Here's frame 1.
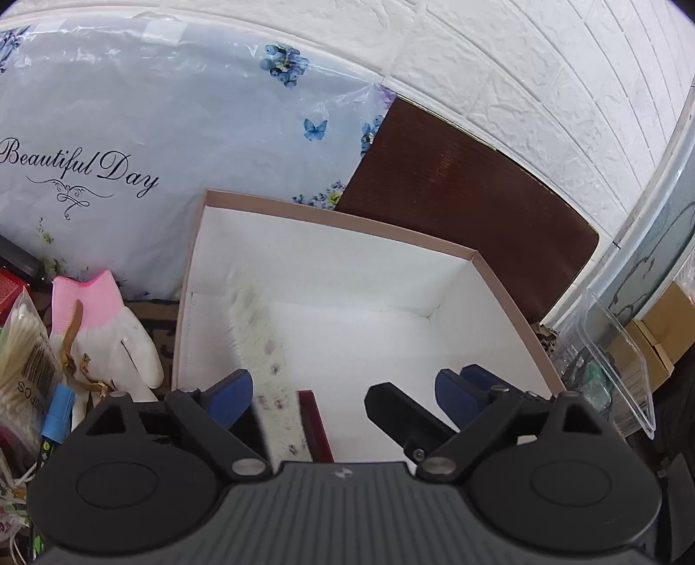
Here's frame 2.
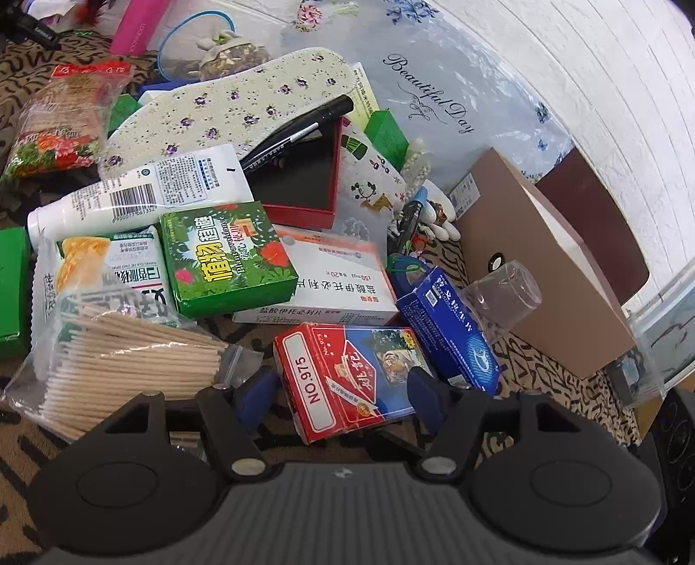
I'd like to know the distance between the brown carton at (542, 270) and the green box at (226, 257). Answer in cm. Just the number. 27.9
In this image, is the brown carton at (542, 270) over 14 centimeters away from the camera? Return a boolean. true
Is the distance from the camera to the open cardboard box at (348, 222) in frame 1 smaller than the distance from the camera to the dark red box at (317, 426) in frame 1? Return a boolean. false
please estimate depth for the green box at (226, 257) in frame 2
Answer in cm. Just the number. 14.7
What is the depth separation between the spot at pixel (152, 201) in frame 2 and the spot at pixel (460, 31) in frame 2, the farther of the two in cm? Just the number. 16.9
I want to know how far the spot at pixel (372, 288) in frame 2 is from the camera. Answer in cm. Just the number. 21.4
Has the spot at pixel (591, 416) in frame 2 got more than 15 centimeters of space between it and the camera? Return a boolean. true
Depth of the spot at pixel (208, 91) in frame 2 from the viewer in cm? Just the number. 17.5
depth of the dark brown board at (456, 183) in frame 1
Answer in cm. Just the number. 28.7
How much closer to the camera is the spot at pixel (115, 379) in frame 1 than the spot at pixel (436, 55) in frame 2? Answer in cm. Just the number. 15.8
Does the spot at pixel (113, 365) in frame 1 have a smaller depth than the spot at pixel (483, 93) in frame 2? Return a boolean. true
